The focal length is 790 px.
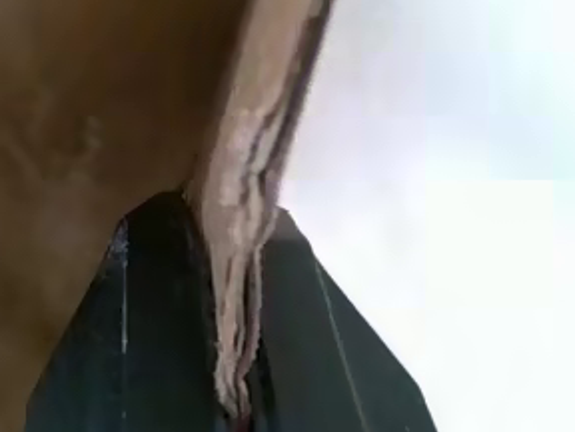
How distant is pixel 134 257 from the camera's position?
80 mm

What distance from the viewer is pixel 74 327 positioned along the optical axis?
0.065 m

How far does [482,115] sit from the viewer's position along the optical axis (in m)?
0.146

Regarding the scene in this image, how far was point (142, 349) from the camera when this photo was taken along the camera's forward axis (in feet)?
0.209

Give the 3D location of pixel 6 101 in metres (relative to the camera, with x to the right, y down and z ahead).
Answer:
(-0.034, -0.014, 0.092)

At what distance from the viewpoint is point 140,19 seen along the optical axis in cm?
9.6

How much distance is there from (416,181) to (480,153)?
0.013 m

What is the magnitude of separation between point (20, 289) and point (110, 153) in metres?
0.022

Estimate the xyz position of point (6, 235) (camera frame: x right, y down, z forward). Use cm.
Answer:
(-3.6, 0.3, 9.8)

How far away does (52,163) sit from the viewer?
0.319 ft

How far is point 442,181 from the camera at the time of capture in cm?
15.1

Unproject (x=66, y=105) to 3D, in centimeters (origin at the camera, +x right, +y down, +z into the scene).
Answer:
(-2.8, -1.4, 9.5)

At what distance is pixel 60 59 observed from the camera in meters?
0.093

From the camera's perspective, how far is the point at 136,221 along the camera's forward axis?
0.090 m
